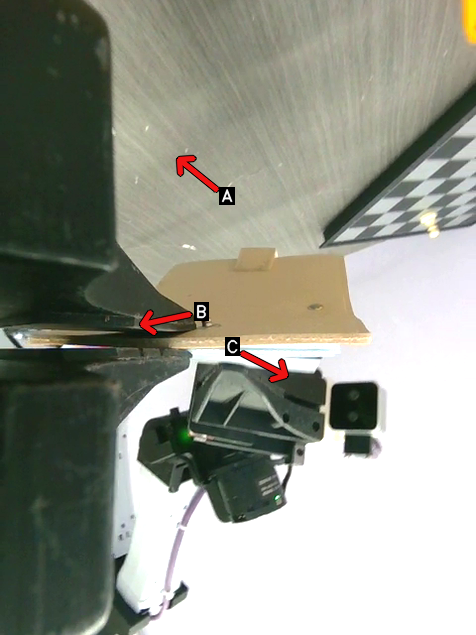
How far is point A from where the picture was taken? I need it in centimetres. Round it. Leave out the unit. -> 36
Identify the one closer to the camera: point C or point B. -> point B
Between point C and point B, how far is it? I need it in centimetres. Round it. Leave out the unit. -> 22
